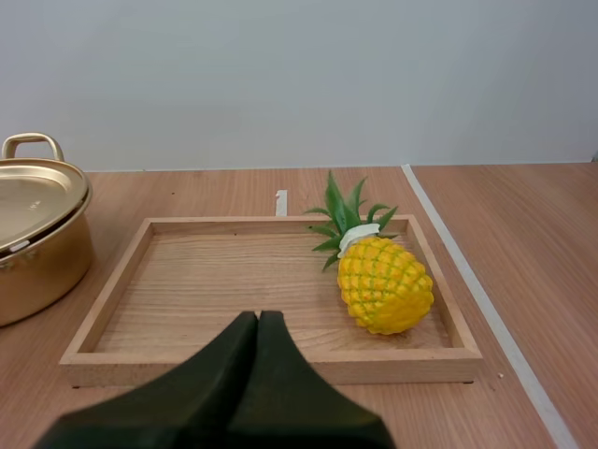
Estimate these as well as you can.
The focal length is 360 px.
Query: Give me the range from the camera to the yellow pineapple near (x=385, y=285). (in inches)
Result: 8.9
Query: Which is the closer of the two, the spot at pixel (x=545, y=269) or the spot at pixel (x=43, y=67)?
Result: spot at pixel (x=545, y=269)
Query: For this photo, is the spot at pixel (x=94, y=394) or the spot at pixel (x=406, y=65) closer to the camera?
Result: spot at pixel (x=94, y=394)
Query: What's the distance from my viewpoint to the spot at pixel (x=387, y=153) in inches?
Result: 19.0
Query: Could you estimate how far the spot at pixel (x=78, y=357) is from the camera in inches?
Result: 8.9
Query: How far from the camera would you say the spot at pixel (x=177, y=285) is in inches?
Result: 11.7
